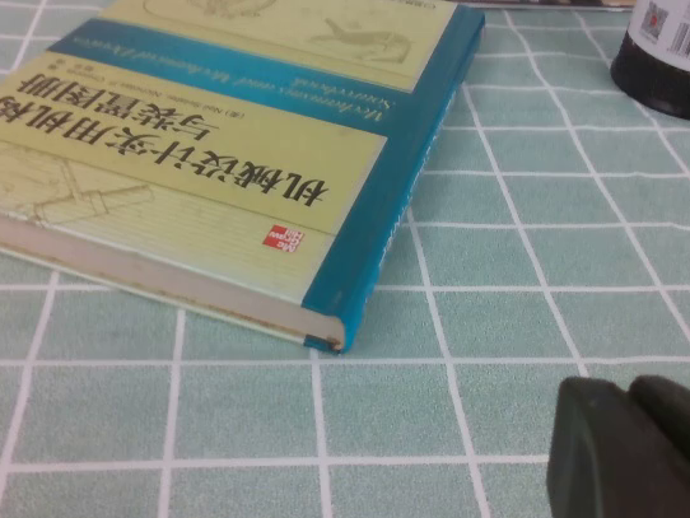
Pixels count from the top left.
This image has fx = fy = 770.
**Question:** Which one is farther, camera-wise: the spot at pixel (590, 480) or the spot at pixel (562, 175)?
**Answer:** Farther: the spot at pixel (562, 175)

**Question:** What's the depth to the spot at pixel (474, 493)?
**Answer:** 9.6 inches from the camera.

**Question:** From the camera's point of view, is the spot at pixel (565, 508) more than 3 inches away? True or false?
**Answer:** True.

**Question:** Depth of the spot at pixel (586, 302) from the viewer?
**Answer:** Maybe 12.5 inches.

**Question:** Let me check the distance from the spot at pixel (562, 175) to the spot at pixel (590, 480).
**Answer:** The distance is about 12.1 inches.

**Question:** Tell me the distance between the camera and the spot at pixel (686, 497).
**Answer:** The spot at pixel (686, 497) sits about 3.1 inches away.

**Question:** Taking 8 inches as the threshold, is the spot at pixel (301, 329) beyond it from the camera? True or false?
**Answer:** True.

